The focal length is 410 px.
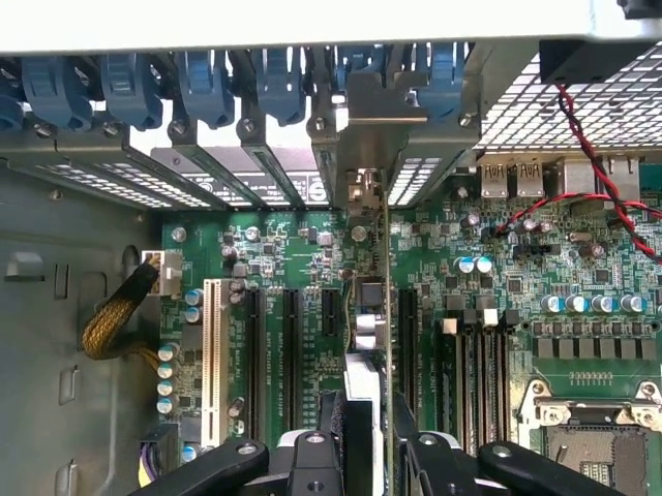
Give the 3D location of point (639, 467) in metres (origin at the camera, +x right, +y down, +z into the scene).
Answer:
(0.158, 0.110, 0.206)

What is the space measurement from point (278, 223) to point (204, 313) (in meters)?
0.062

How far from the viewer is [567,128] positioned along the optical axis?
16.1 cm

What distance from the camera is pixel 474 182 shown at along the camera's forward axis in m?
0.212

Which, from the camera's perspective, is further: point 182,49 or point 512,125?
point 512,125

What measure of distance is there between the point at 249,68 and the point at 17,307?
0.377 ft

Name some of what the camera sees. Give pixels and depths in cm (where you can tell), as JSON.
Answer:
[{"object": "gpu", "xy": [384, 269]}, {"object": "motherboard", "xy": [291, 257], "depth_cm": 22.4}]

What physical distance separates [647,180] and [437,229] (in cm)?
11.0

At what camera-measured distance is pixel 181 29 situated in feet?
0.246

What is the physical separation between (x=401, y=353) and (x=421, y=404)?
2.9 centimetres

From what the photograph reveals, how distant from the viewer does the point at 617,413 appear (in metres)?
0.208

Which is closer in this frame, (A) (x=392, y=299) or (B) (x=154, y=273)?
(B) (x=154, y=273)

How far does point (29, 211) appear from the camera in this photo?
144 mm

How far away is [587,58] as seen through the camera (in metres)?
0.084

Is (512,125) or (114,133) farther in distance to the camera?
(512,125)

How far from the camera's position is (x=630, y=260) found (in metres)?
0.214

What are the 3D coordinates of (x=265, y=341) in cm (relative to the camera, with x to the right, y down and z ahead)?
(-3.5, 4.8, 22.1)

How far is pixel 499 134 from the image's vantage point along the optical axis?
166 millimetres
